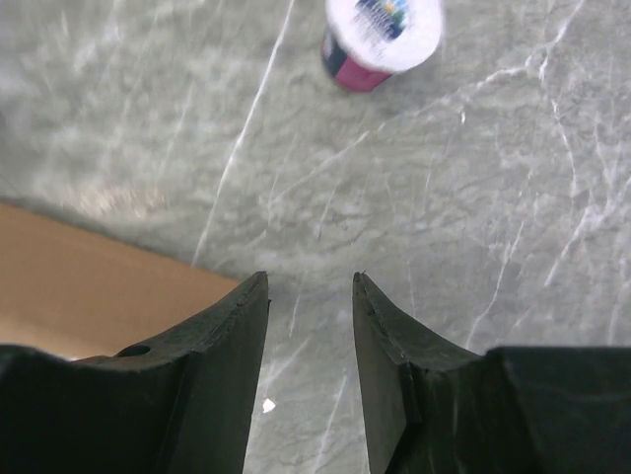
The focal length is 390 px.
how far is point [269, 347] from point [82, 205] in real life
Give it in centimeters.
roughly 15.4 cm
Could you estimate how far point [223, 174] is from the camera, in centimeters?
roughly 26.7 cm
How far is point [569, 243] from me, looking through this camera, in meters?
roughly 0.332 m
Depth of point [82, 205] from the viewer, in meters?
roughly 0.246 m
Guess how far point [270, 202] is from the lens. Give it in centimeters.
roughly 27.4 cm
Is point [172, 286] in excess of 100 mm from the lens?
yes
